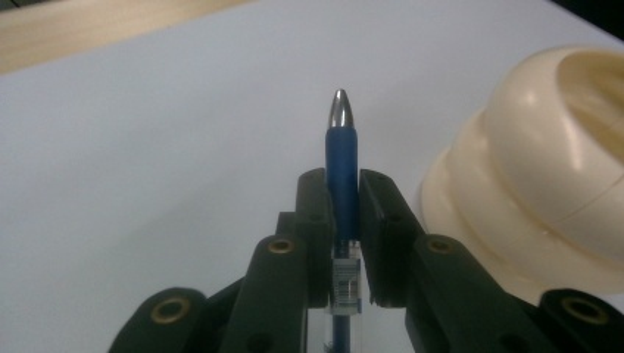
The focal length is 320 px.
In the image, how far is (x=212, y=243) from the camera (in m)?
0.164

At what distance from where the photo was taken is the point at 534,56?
139 mm

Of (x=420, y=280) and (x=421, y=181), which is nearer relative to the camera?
(x=420, y=280)

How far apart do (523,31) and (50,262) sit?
1.430 ft

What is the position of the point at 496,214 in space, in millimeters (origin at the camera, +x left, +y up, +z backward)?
(-79, -16, -134)

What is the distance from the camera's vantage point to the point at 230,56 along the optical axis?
0.789ft

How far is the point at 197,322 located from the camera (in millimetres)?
54

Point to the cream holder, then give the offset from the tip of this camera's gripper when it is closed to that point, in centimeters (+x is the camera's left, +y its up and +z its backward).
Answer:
(546, 177), offset (-7.2, 0.6, 0.2)

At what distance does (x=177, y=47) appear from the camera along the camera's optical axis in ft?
0.775

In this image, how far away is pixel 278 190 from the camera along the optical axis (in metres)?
0.186

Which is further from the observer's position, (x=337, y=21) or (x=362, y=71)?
(x=337, y=21)

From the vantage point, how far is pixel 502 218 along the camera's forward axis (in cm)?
13.3

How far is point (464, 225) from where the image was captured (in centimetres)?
15.7

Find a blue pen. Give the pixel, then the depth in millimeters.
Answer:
(342, 165), 99 millimeters

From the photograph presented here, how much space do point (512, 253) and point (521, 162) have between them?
4.4 centimetres

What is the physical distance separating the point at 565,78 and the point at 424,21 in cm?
20.1

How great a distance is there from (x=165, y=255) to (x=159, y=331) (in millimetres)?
117

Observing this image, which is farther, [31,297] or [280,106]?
[280,106]

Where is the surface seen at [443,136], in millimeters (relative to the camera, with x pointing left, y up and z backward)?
(-97, 29, -232)
